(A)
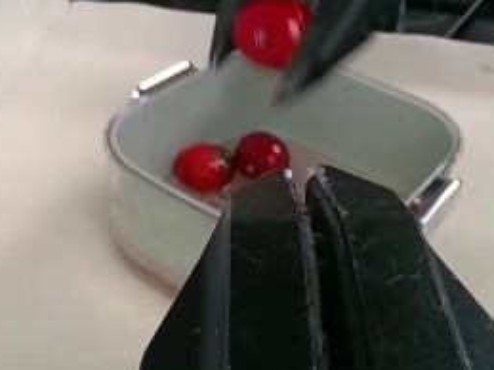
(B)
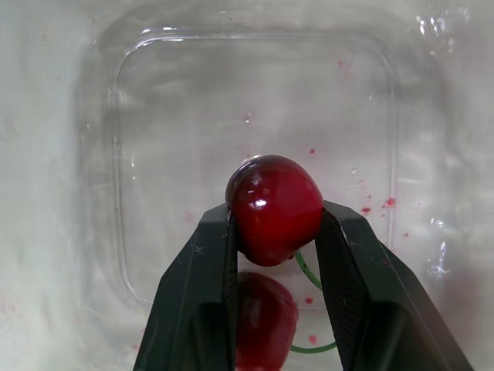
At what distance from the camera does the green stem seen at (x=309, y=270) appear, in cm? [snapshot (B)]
That's 10.6 cm.
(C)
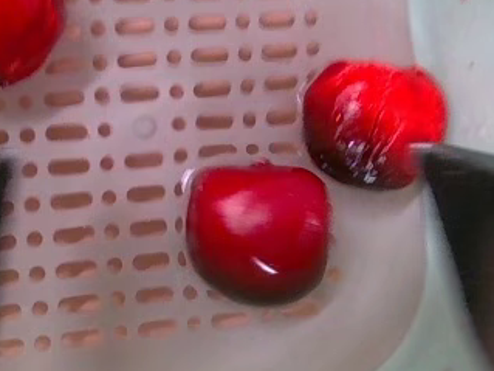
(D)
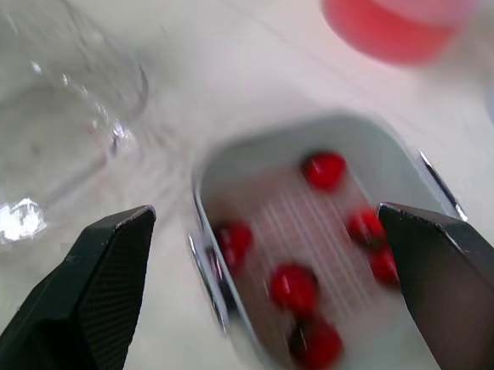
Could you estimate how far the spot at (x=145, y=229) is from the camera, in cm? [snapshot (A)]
The spot at (x=145, y=229) sits about 34.5 cm away.
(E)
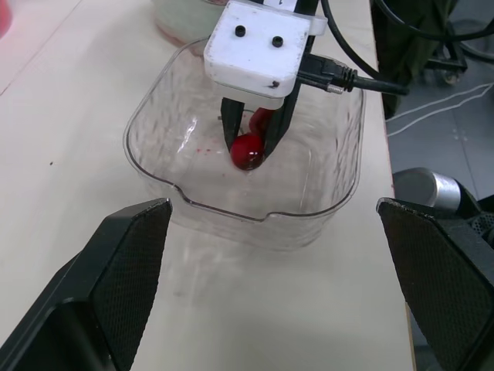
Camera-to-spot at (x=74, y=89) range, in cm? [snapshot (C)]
The camera is 13.1 cm from the spot at (x=74, y=89).
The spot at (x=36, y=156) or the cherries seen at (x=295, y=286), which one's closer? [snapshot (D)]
Should be the cherries seen at (x=295, y=286).
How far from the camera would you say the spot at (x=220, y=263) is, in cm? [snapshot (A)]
Its depth is about 7.1 cm.
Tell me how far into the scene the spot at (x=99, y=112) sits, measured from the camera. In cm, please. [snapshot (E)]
Roughly 29.6 cm.
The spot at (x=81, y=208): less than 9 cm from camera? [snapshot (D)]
no
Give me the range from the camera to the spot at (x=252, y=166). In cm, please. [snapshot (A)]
Close to 40.5 cm.
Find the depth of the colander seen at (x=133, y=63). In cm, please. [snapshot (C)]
I'd say 13.5 cm.
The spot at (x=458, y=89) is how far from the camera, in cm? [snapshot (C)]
13.7 cm.
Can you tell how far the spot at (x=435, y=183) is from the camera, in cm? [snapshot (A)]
Close to 32.2 cm.
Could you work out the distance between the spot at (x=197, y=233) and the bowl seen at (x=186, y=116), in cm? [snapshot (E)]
Approximately 11.9 cm.
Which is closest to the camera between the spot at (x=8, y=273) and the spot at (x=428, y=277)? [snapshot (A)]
Going with the spot at (x=428, y=277).
